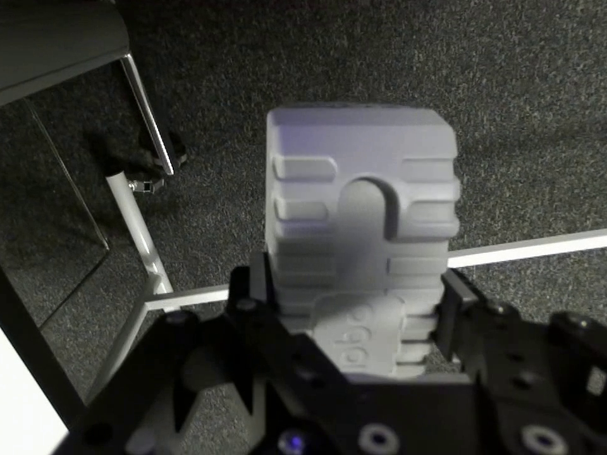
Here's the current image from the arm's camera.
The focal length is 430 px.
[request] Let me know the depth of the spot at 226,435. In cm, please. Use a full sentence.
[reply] Looking through the camera, the spot at 226,435 is about 151.2 cm away.
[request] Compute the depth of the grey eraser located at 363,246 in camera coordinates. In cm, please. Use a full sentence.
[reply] The grey eraser located at 363,246 sits 14.1 cm from the camera.
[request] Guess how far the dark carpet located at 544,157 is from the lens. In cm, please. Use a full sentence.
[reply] In camera coordinates, the dark carpet located at 544,157 has a depth of 99.7 cm.
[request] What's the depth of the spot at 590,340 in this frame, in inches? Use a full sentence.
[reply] Along the camera's viewing axis, the spot at 590,340 is 4.6 in out.
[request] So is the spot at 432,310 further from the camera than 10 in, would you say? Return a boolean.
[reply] false
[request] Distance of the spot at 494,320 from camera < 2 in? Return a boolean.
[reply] false
